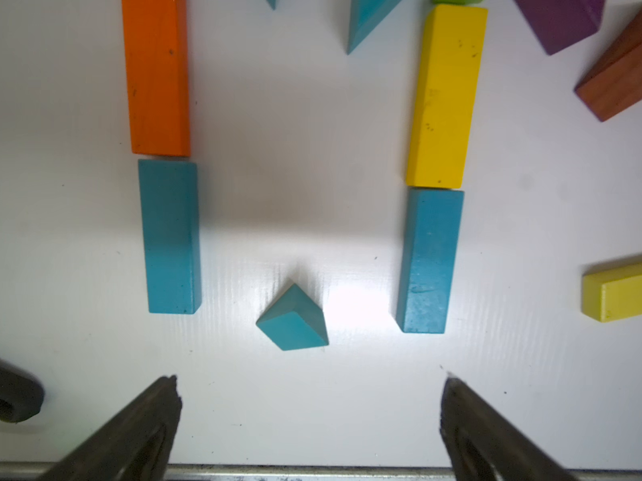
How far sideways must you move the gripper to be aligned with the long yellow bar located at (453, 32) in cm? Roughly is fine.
right 8 centimetres
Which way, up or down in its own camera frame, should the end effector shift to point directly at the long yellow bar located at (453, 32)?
up
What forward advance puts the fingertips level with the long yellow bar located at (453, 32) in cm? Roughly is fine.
12 centimetres
